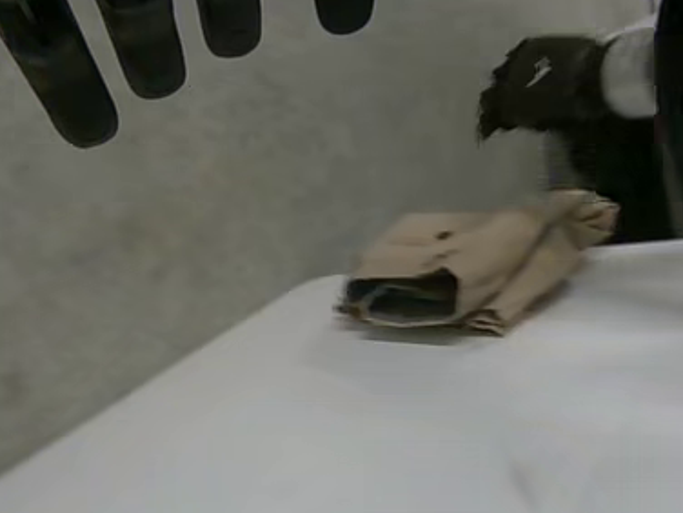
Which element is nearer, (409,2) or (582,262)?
(582,262)

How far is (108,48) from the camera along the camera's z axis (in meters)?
0.806

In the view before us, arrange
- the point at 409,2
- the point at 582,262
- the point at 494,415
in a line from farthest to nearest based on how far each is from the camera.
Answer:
the point at 409,2
the point at 582,262
the point at 494,415

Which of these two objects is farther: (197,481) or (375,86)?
(375,86)

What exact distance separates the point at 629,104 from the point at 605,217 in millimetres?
212

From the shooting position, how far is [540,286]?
626mm

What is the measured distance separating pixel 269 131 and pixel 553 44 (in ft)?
1.574

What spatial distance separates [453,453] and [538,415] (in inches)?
2.54

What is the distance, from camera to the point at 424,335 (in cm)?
66.4

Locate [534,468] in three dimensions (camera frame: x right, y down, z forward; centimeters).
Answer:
(11.5, 12.6, 41.5)

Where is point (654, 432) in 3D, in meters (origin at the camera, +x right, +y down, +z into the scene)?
(0.187, 0.105, 0.413)

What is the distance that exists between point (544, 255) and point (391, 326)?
0.154 meters

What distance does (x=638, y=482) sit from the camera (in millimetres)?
375

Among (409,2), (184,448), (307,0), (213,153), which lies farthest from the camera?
(409,2)

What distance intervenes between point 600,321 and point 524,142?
1.121 meters

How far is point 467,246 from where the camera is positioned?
639 mm

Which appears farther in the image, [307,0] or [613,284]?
[307,0]

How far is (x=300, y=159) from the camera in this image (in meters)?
1.043

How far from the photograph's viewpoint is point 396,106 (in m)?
1.246

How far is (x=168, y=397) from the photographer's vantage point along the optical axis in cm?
73.3

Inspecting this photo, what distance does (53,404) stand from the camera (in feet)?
2.370

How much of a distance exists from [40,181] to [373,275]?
35.2 cm

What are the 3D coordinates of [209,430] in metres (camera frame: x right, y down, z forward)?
(-0.114, 0.151, 0.614)
